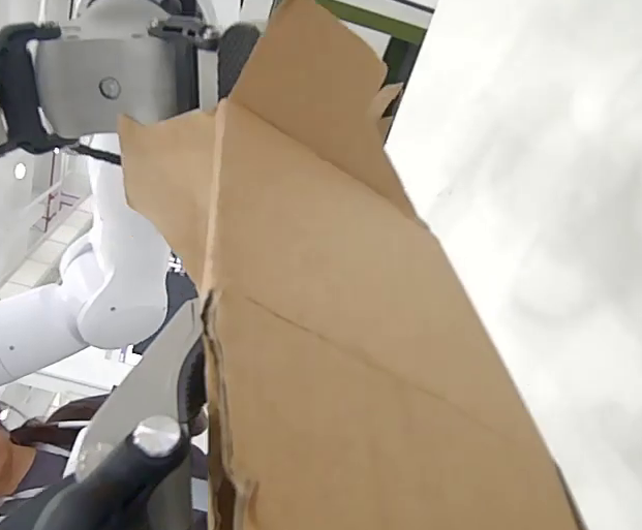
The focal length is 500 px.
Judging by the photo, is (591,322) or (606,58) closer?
(591,322)

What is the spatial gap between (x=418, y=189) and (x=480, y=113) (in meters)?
0.111

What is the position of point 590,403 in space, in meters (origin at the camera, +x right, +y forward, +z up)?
(0.139, 0.272, -0.072)

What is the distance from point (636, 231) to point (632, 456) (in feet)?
0.366

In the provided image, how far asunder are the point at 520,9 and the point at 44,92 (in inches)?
15.23

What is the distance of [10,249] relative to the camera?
6143 millimetres

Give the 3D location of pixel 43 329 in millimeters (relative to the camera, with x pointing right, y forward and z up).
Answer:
(-292, 472, -65)

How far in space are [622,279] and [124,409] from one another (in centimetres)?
26.8

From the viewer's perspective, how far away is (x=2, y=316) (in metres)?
0.468

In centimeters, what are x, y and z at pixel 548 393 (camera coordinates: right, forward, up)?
(13.1, 30.2, -7.4)

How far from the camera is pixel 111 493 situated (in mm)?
67

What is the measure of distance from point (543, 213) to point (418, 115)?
280mm

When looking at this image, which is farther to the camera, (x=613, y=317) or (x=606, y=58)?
(x=606, y=58)

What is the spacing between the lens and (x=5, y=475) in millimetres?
779

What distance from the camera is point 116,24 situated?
0.194 metres

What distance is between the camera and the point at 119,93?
0.617 ft

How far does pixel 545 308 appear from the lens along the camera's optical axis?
0.323 metres

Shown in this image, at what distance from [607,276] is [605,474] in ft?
0.336

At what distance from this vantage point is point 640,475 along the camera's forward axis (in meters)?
0.233

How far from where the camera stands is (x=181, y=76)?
0.185m
